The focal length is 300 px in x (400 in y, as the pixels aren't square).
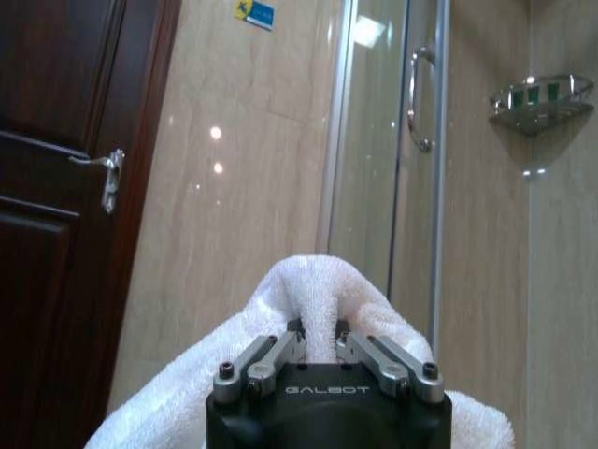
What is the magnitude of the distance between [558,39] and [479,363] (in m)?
1.04

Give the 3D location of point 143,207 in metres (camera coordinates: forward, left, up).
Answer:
(0.826, 0.442, 0.043)

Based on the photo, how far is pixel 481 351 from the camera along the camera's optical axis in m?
1.09

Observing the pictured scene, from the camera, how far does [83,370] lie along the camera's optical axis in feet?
2.77

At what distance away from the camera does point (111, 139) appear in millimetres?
927

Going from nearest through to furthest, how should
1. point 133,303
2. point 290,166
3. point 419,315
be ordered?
point 419,315
point 133,303
point 290,166

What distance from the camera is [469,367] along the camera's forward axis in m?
1.07

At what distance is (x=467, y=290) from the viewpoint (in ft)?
3.62

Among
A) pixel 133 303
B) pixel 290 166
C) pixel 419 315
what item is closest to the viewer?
pixel 419 315

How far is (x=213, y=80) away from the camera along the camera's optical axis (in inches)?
36.91

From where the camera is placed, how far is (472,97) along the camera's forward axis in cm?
121.6

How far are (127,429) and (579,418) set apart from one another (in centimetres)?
133.3

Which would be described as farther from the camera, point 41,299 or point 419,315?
point 41,299

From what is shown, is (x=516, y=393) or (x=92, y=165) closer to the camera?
(x=92, y=165)

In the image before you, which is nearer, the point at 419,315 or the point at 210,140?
the point at 419,315

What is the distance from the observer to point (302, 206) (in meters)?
0.97

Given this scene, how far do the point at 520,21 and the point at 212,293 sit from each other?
155.5 centimetres

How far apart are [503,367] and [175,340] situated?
3.711 feet

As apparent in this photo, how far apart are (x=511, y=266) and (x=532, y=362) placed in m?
0.28

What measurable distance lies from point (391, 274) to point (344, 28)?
0.76m

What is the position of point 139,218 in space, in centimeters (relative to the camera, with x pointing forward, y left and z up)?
(81.8, 44.9, 2.0)

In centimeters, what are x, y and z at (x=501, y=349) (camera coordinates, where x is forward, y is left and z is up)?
(111.4, -72.7, -33.6)

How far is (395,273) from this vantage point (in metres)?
0.58
